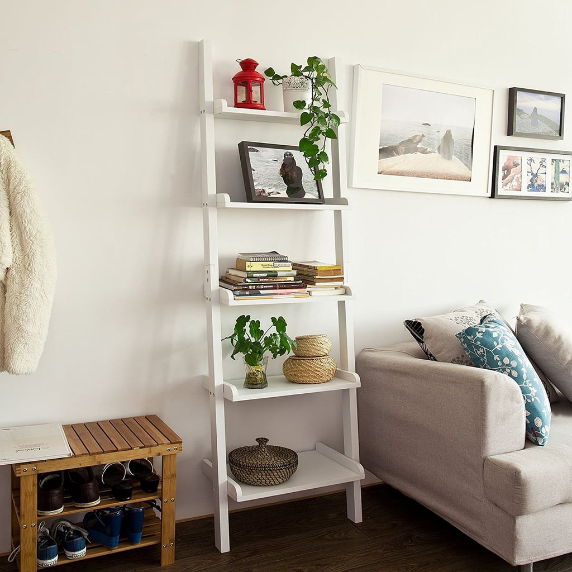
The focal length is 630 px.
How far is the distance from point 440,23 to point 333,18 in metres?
0.55

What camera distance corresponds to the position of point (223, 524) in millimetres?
2221

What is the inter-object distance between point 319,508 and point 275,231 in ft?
3.74

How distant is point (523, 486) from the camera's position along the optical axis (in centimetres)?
186

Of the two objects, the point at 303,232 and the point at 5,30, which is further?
the point at 303,232

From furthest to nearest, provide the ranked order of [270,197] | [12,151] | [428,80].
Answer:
[428,80], [270,197], [12,151]

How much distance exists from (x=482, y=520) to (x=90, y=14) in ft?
7.04

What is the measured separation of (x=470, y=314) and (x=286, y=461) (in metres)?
0.99

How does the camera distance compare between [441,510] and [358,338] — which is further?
[358,338]

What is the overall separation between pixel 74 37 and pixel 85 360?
1.12 meters

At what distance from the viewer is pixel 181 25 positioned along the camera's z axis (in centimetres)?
233

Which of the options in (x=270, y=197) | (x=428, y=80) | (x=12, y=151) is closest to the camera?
(x=12, y=151)

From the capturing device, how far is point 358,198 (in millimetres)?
2701

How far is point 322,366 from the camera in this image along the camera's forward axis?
238cm

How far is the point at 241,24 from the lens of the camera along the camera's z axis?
2434mm

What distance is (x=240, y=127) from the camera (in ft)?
8.09

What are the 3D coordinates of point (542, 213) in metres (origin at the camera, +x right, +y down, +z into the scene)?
(1.30, -0.37, 3.19)

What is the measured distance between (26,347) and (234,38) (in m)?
1.37

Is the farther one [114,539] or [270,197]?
[270,197]

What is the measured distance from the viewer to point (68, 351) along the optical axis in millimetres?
2223

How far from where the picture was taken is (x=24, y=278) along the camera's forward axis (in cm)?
196

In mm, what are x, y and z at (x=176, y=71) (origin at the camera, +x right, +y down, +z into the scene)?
(-404, -792, 2332)

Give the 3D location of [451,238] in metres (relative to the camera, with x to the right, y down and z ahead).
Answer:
(0.77, -0.22, 2.95)
